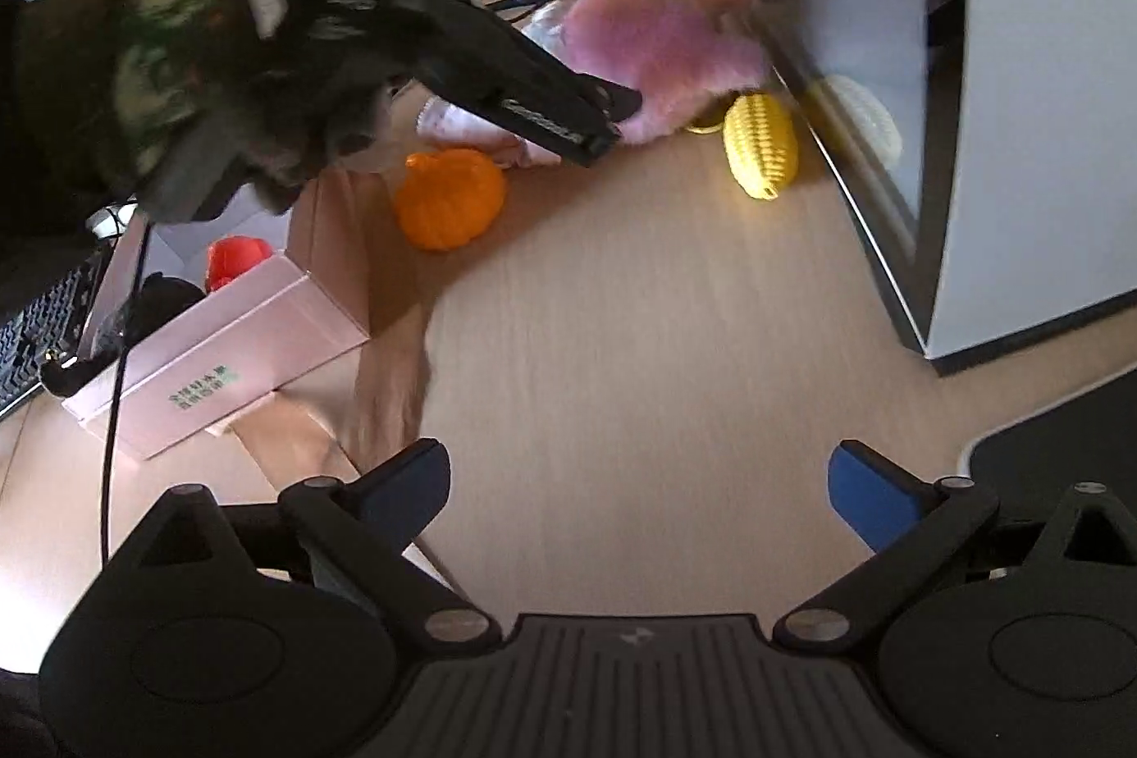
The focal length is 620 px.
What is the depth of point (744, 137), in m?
0.260
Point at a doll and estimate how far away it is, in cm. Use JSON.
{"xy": [670, 43], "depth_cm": 26.5}
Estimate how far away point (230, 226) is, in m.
0.396
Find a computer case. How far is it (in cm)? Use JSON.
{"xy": [1078, 34], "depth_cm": 9.3}
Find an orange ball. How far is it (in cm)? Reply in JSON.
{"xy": [447, 196], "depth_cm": 28.7}
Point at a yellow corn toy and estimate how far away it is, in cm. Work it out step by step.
Position in the image: (759, 143)
Edges: (725, 155), (797, 137)
Size in the image = √((797 − 725)² + (155 − 137)²) = 74 px
True size ≈ 3.3 cm
Depth = focal length × true size / size in the image = 620 × 3.3 / 74 = 27.6 cm
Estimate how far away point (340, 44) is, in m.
0.166
